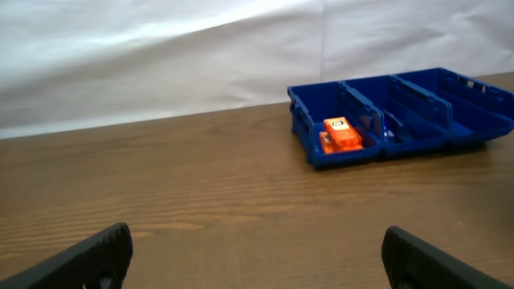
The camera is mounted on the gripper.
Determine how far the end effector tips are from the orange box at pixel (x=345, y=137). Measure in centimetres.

32.2

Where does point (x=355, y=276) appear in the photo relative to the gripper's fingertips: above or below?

below

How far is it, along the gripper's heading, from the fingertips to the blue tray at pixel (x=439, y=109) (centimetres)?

30.0

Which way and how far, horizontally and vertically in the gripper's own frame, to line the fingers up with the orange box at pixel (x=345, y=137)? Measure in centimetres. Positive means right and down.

12.0, 8.7

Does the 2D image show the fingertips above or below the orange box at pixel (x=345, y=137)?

below

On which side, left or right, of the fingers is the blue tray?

right

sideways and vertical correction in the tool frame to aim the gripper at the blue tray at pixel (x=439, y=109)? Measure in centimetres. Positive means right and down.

25.1, 4.6

